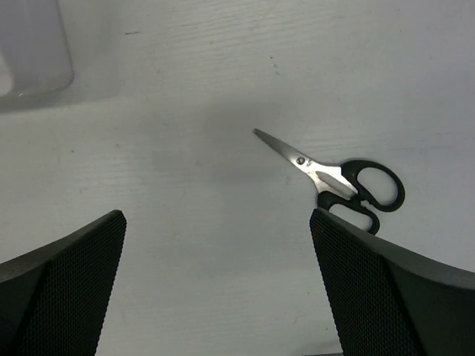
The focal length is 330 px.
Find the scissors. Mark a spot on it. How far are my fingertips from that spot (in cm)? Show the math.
Where the fingertips would meet: pixel (217, 209), depth ≈ 14.9 cm
Scissors: pixel (345, 172), depth ≈ 23.4 cm
Forward = object depth - fingertip depth = 23.4 - 14.9 = 8.5 cm
Right of the fingertips ≈ 9.0 cm
Down from the fingertips ≈ -1.5 cm
Distance = sqrt(forward^2 + right^2 + down^2) = sqrt(8.5^2 + 9.0^2 + (-1.5)^2) = 12.5 cm
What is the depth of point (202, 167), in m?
0.24
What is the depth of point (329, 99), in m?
0.22
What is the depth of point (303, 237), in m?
0.25
